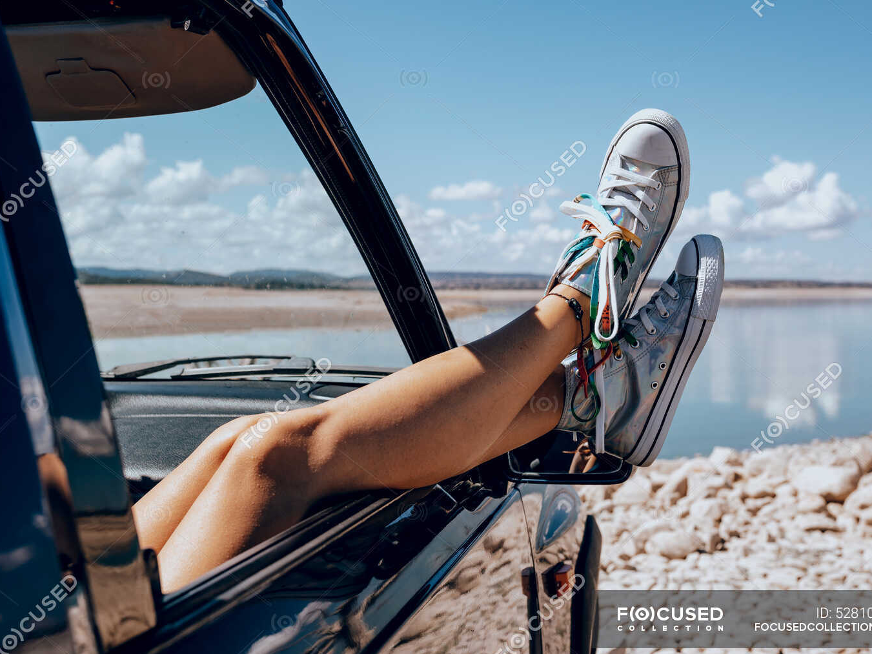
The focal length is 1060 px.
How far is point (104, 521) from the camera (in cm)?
54.8
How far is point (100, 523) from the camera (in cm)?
54.6
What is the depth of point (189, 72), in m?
0.93
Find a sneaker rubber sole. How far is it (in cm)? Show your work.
Position in the image: (685, 349)
Opposite edges: (643, 465), (720, 242)
Size in pixels = √((720 − 643)² + (465 − 242)²) = 236 px
Real size ≈ 24.4 cm
Depth = focal length × real size ÷ size in pixels = 1060 × 24.4 ÷ 236 = 109.6 cm
